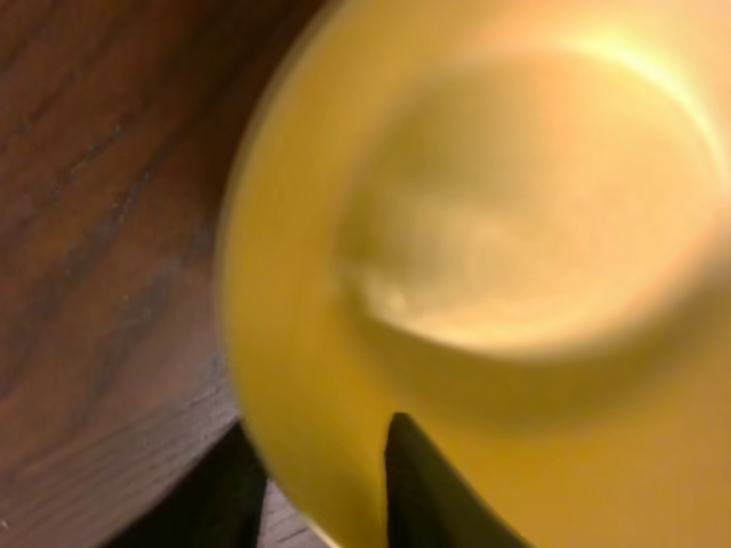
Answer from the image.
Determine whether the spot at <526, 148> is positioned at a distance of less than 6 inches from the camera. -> yes
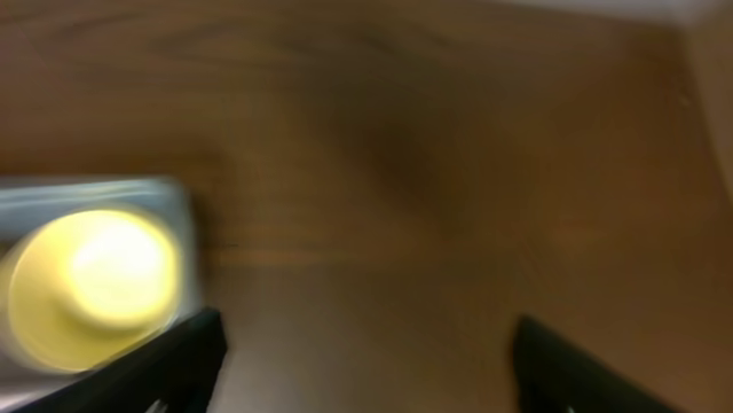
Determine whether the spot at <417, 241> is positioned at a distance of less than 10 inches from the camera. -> no
